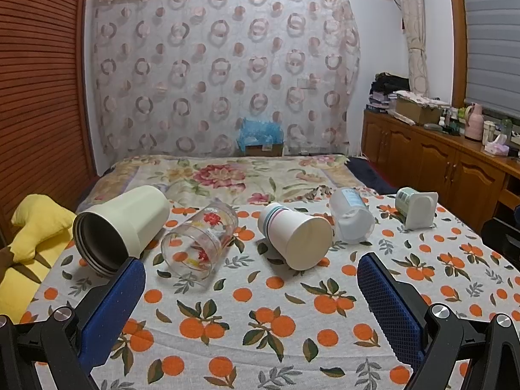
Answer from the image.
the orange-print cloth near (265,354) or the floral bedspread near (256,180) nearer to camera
The orange-print cloth
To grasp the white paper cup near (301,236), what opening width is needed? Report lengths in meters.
0.059 m
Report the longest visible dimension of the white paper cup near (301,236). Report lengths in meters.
0.096 m
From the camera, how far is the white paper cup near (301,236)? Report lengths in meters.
0.289 m
